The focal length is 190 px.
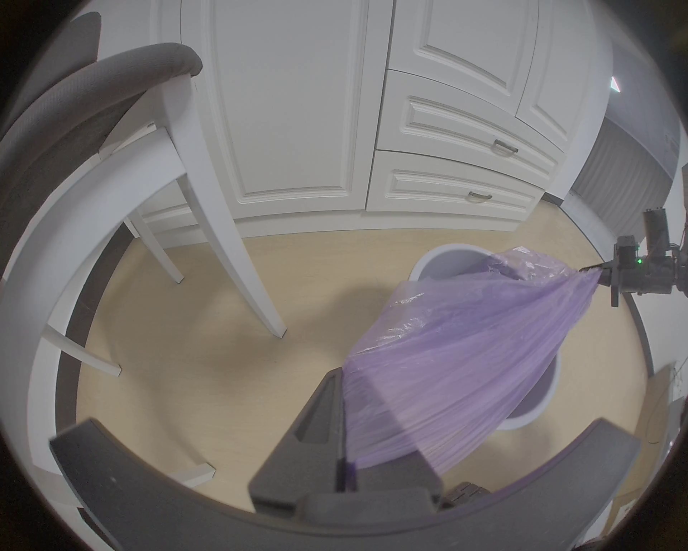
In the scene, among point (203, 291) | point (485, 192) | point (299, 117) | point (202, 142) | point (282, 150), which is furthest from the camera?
point (485, 192)

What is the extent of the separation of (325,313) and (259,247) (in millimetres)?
301

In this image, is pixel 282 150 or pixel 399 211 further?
pixel 399 211

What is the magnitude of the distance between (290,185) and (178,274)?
41.2 centimetres

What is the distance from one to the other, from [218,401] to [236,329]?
6.47 inches

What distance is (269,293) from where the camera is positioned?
446 mm

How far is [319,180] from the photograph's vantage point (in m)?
0.440

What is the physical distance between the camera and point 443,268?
238 millimetres

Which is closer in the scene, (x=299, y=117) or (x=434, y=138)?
(x=299, y=117)

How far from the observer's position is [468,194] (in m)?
0.508

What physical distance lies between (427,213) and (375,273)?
29.2 cm

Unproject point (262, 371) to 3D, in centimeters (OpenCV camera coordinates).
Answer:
(-16.7, 19.5, 33.4)

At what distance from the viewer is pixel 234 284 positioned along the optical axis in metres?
0.454

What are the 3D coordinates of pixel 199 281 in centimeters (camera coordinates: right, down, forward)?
(-41.8, 1.4, 45.1)

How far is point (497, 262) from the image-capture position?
0.201 meters

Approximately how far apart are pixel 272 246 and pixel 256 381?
1.246ft

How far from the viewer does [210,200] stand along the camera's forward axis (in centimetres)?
13.2

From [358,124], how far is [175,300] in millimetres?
648

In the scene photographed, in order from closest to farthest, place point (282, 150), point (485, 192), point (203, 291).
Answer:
point (282, 150) → point (203, 291) → point (485, 192)

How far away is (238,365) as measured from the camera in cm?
33.6

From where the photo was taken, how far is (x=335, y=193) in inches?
18.76

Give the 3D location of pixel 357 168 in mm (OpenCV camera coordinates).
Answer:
(32, -269, 424)

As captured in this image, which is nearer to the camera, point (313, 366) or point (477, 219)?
point (313, 366)
